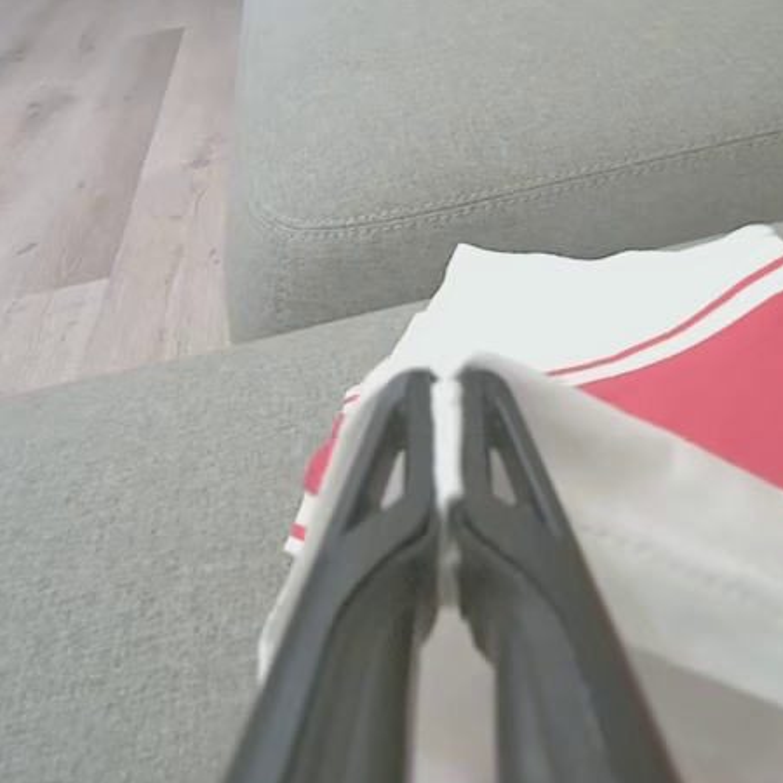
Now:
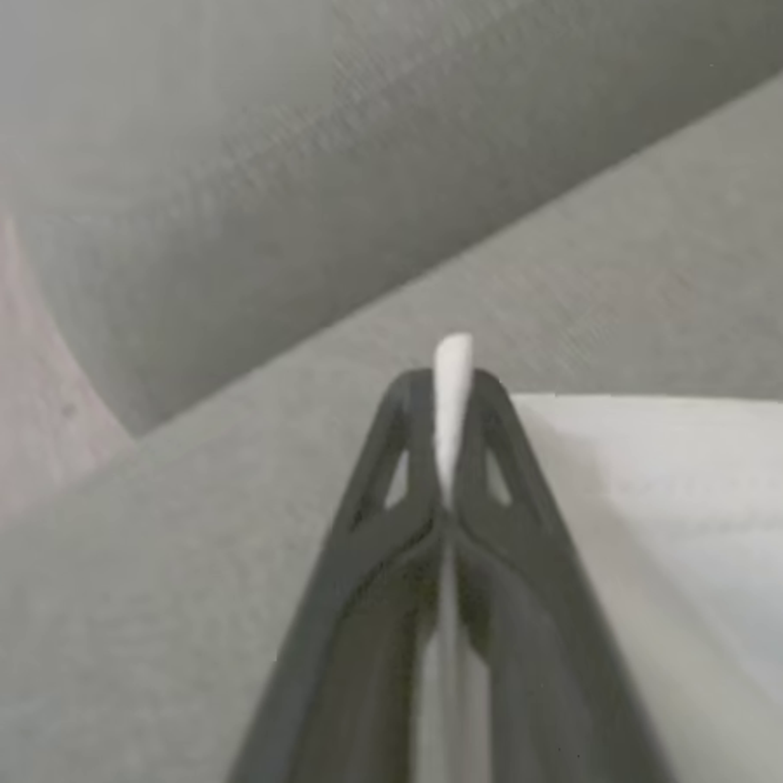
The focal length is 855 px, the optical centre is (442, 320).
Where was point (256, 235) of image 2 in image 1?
[384, 262]
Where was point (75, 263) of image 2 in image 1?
[266, 254]
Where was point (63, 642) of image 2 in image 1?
[236, 371]
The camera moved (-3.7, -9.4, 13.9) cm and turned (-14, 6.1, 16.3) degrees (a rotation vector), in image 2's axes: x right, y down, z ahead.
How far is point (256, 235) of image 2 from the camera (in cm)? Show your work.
Match in image 1: (384, 262)
Lens distortion: small
Without the rotation = (384, 262) rotated by (14, -6.1, -16.3) degrees = (242, 78)
Shift in y = 78 − 235 = -157 px
Pixels from centre = 78 − 320 = -242 px
Depth = (focal length × move down − pixels from centre × move ahead) ÷ shift = (855 × (-9.4) − (-242) × 13.9) ÷ (-157) = (-8037 − (-3363.8)) ÷ (-157) = -4673.2 ÷ (-157) = 29.8 cm
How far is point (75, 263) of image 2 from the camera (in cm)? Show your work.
Match in image 1: (266, 254)
Lens distortion: small
Without the rotation = (266, 254) rotated by (14, -6.1, -16.3) degrees = (116, 104)
Shift in y = 104 − 263 = -159 px
Pixels from centre = 104 − 320 = -216 px
Depth = (focal length × move down − pixels from centre × move ahead) ÷ shift = (855 × (-9.4) − (-216) × 13.9) ÷ (-159) = (-8037 − (-3002.4)) ÷ (-159) = -5034.6 ÷ (-159) = 31.7 cm
